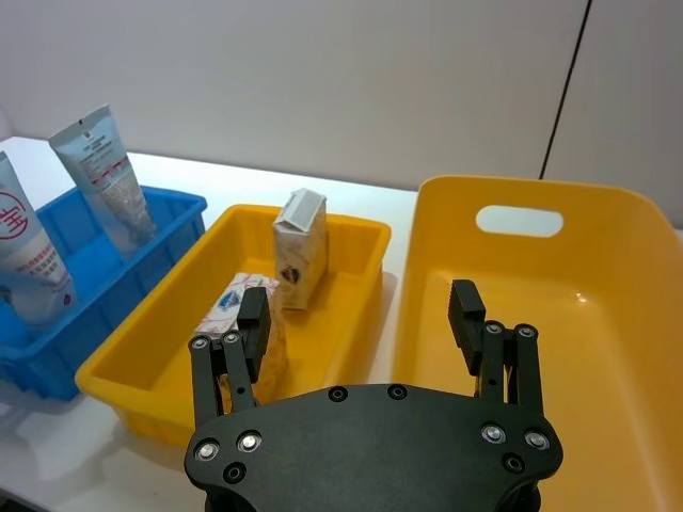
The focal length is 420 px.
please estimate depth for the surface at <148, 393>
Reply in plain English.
It's 0.274 m away.
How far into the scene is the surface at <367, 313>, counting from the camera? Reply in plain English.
Approximately 0.380 m.
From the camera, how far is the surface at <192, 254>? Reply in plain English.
0.397 m, roughly.
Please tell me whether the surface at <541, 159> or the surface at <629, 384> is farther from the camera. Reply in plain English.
That's the surface at <541, 159>.
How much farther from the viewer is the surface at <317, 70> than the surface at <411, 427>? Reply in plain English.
by 0.455 m
